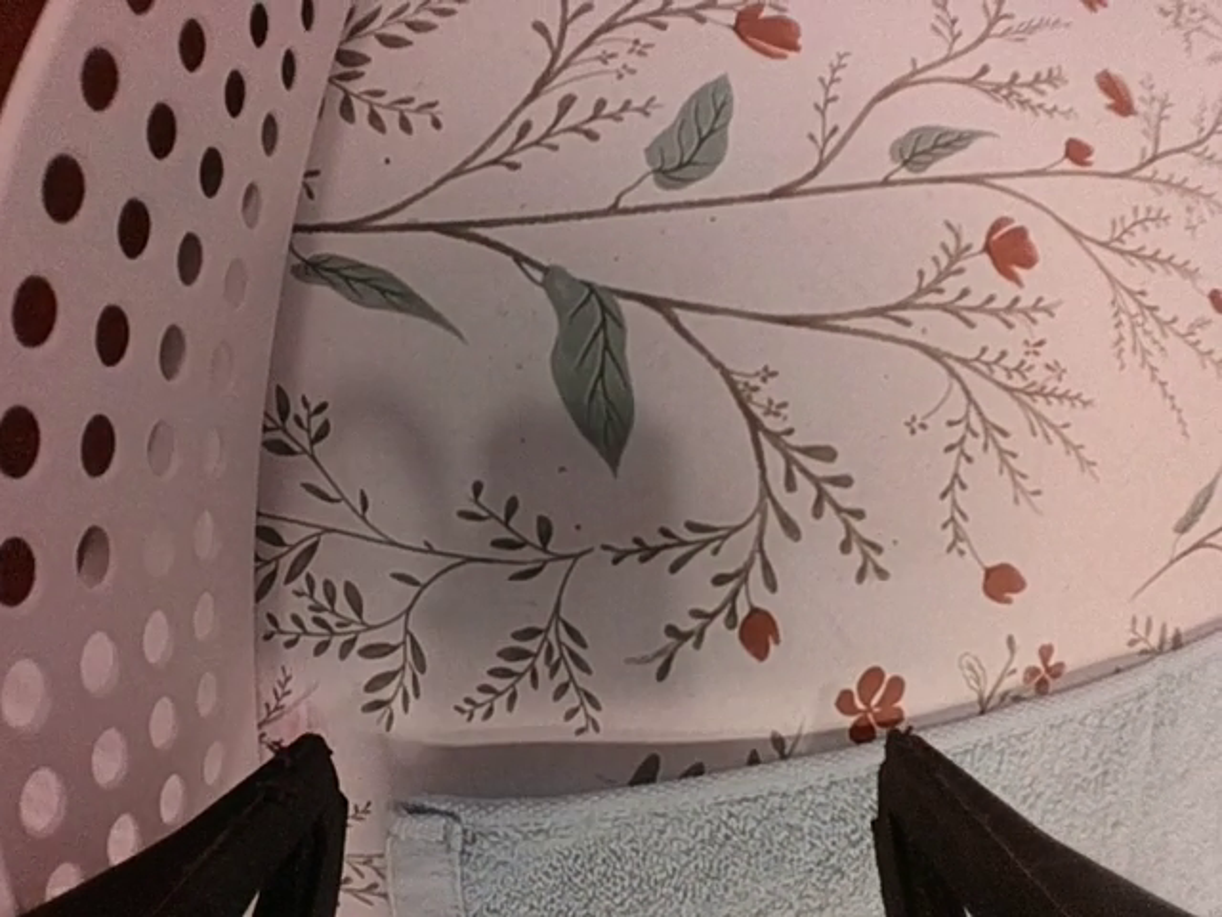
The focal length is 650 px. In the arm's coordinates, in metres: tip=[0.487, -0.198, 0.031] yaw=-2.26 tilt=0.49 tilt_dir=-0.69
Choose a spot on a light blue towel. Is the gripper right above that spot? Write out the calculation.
Light blue towel: at (1110, 763)
Spot straight below the gripper: (607, 717)
Offset right in the picture ≈ 0.131 m
Offset up in the picture ≈ -0.029 m
Picture right, in the arm's axes = (cos(yaw), sin(yaw)) = (cos(-2.26), sin(-2.26)) = (-0.636, -0.772)
Picture up, in the arm's axes = (-sin(yaw), cos(yaw)) = (0.772, -0.636)
Move = offset right × picture right + offset up × picture up = 0.131 × (-0.636, -0.772) + (-0.029) × (0.772, -0.636) = (-0.106, -0.083) m
New position = tip + move = (0.487, -0.198) + (-0.106, -0.083) = (0.381, -0.281) m
Distance to move = √((-0.106)² + (-0.083)²) = 0.135 m
Lined up (within 0.02 m)? 0.135 ≥ 0.02, so no
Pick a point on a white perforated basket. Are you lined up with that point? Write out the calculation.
White perforated basket: at (159, 119)
Spot straight below the gripper: (607, 717)
Offset right in the picture ≈ -0.062 m
Offset up in the picture ≈ 0.098 m
Picture right, in the arm's axes = (cos(yaw), sin(yaw)) = (cos(-2.26), sin(-2.26)) = (-0.636, -0.772)
Picture up, in the arm's axes = (-sin(yaw), cos(yaw)) = (0.772, -0.636)
Move = offset right × picture right + offset up × picture up = -0.062 × (-0.636, -0.772) + 0.098 × (0.772, -0.636) = (0.115, -0.014) m
New position = tip + move = (0.487, -0.198) + (0.115, -0.014) = (0.602, -0.212) m
Distance to move = √(0.115² + (-0.014)²) = 0.116 m
Lined up (within 0.02 m)? 0.116 ≥ 0.02, so no
